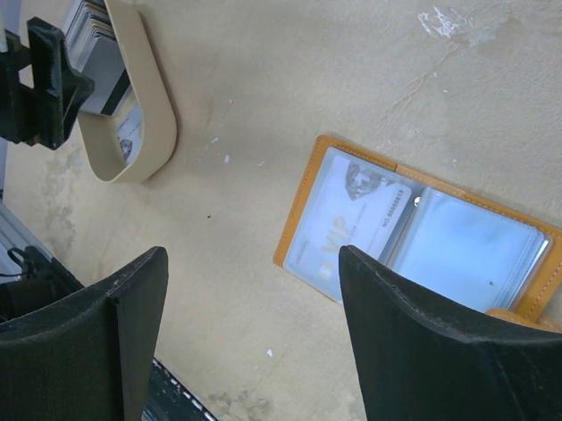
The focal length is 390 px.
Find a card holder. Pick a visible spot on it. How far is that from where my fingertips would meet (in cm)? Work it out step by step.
Where the fingertips would meet: pixel (252, 253), depth: about 15.0 cm
Card holder: pixel (492, 258), depth: about 20.4 cm
Ahead = object depth - fingertip depth = 20.4 - 15.0 = 5.4 cm
Right of the fingertips: about 12.7 cm
Down from the fingertips: about 0.9 cm
Distance = sqrt(ahead^2 + right^2 + down^2) = sqrt(5.4^2 + 12.7^2 + 0.9^2) = 13.8 cm
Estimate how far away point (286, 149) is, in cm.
29.2
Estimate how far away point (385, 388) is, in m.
0.097
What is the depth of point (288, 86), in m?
0.289
